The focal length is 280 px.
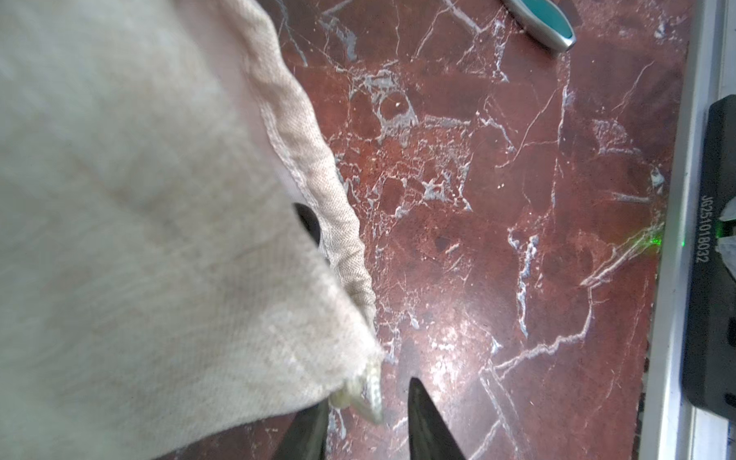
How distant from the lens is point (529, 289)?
6.54 inches

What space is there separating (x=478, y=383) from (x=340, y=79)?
0.625 feet

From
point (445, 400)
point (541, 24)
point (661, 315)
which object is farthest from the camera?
point (541, 24)

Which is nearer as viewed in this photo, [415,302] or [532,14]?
[415,302]

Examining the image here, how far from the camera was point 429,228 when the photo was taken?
167mm

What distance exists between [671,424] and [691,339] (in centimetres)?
4.8

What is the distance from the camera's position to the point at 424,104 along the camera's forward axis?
7.21 inches

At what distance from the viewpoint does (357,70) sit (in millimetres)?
183

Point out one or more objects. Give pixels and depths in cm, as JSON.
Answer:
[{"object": "metal rail", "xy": [671, 286], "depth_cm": 17.5}]

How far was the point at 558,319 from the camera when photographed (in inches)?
6.47

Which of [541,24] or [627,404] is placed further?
[541,24]

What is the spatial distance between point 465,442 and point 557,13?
0.861 ft

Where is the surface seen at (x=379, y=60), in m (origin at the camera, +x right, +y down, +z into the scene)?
(0.008, -0.106, 0.186)

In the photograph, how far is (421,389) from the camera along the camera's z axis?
8.6 centimetres

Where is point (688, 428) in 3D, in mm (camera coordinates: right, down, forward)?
(184, 107, 158)

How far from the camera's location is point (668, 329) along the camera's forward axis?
6.65 inches

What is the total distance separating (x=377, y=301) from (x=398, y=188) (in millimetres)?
65

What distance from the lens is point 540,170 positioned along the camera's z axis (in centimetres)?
18.2
